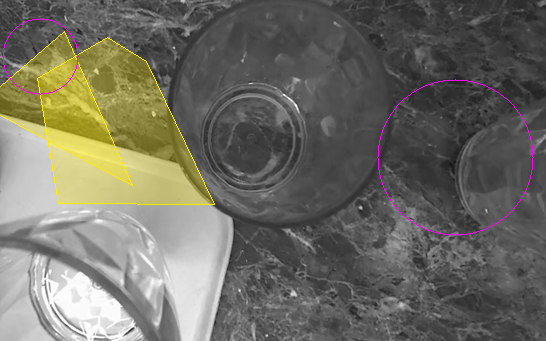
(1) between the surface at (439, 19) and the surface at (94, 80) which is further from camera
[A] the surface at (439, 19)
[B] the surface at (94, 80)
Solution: A
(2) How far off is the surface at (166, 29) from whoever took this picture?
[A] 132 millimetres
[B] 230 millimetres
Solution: B
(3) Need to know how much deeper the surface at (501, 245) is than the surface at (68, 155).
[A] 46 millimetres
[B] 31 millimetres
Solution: A
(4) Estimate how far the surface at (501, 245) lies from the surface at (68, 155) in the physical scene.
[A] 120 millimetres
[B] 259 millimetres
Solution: B
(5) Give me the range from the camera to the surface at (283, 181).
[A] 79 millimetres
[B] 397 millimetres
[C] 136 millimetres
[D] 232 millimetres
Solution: D
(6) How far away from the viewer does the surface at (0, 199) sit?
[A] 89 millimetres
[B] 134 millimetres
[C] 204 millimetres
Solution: C
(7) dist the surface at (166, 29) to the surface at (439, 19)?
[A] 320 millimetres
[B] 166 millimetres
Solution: B
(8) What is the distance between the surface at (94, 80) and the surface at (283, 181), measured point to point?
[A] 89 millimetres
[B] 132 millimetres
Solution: B
